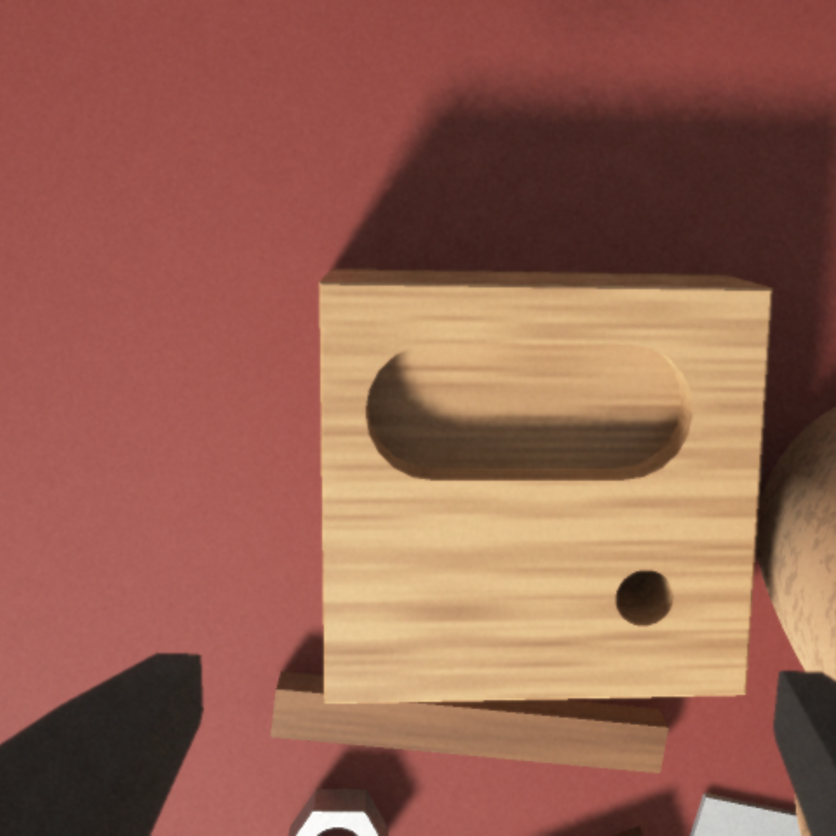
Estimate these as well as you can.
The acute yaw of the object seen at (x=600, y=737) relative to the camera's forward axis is 79°.
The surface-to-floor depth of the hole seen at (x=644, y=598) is 20 millimetres.
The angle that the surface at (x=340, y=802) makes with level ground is 90°.
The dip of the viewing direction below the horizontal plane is 79°.
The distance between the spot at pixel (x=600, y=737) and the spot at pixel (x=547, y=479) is 70 millimetres.
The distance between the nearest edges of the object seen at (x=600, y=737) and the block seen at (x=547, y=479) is 9 millimetres.
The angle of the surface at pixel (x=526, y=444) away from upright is 90°.
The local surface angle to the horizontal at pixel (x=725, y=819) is 0°.
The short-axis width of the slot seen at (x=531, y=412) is 26 millimetres.
